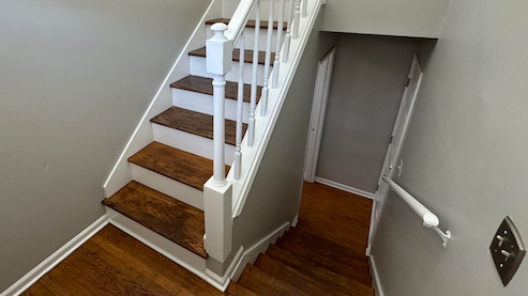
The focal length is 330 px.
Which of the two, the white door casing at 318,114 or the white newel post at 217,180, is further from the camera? The white door casing, by depth.
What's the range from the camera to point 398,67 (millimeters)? Estimated at 3599 mm.
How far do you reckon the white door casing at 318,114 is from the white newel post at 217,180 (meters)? It's about 2.861 m.
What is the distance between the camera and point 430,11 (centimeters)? The camera is 216.6 cm from point 430,11.
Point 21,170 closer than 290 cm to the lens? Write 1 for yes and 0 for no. 1
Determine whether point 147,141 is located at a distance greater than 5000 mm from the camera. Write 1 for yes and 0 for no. 0
